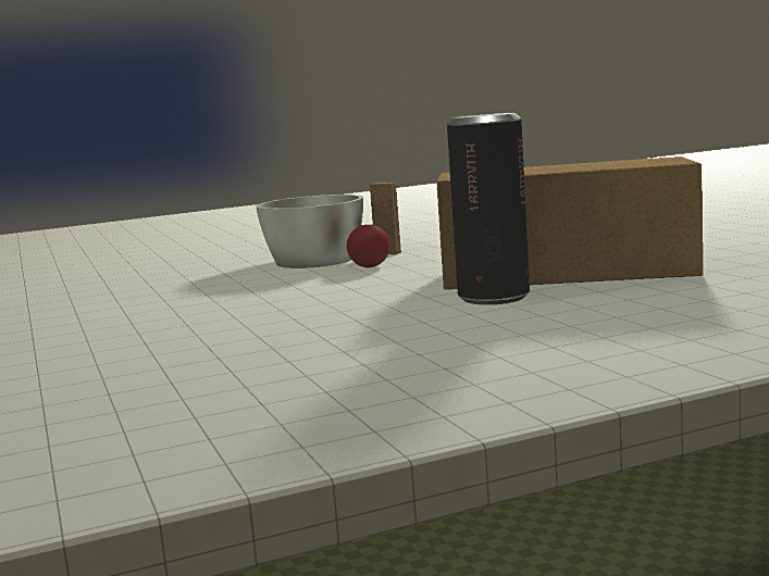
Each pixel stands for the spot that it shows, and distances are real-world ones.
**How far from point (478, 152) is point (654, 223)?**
~0.158 m

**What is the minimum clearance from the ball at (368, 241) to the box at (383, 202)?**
~0.043 m

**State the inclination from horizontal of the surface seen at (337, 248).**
~72 deg

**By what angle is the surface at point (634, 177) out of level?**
~90 deg

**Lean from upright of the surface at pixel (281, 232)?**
~12 deg

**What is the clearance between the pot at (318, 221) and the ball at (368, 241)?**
~0.015 m

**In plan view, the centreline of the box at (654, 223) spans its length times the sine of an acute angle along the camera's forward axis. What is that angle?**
~6 deg

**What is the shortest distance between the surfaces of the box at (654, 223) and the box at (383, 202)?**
~0.118 m

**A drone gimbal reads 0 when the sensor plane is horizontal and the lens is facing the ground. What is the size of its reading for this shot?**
~78 deg

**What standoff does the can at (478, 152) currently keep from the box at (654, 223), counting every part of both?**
~0.011 m

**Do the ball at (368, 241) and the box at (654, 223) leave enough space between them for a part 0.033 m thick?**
Yes

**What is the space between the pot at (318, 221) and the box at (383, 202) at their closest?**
~0.008 m

